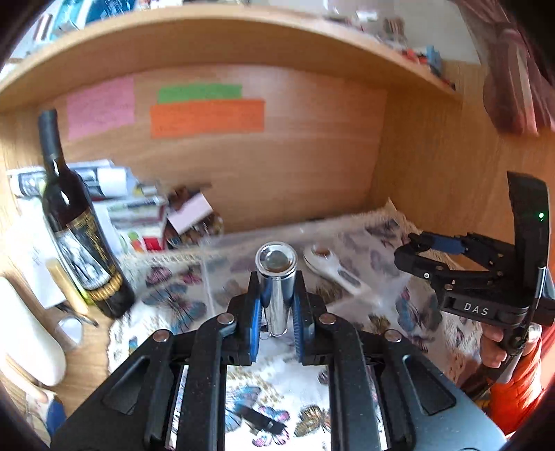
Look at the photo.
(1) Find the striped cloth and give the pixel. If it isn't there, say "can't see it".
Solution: can't see it
